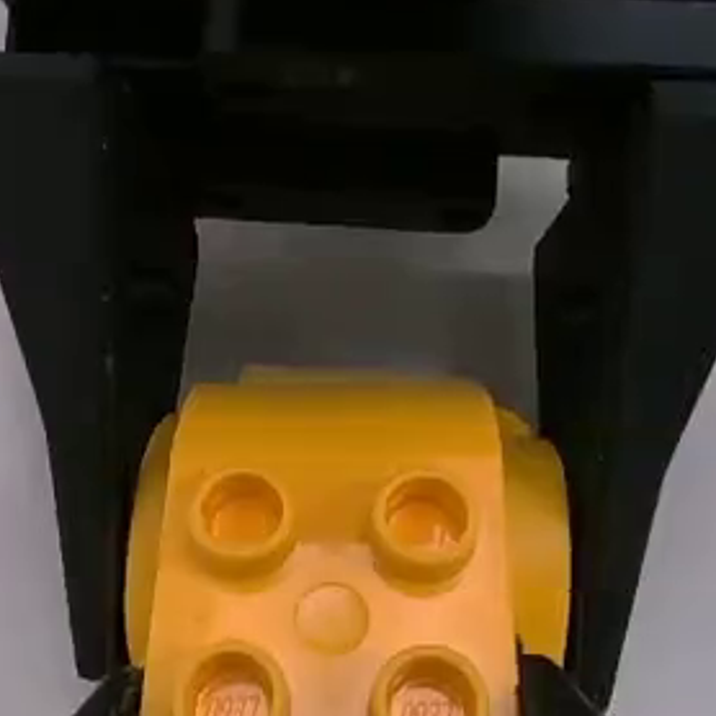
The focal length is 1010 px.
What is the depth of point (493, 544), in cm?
9.2
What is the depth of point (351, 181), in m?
0.156
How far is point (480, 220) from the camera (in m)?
0.163
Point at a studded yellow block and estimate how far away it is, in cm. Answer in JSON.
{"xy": [330, 596], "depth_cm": 8.9}
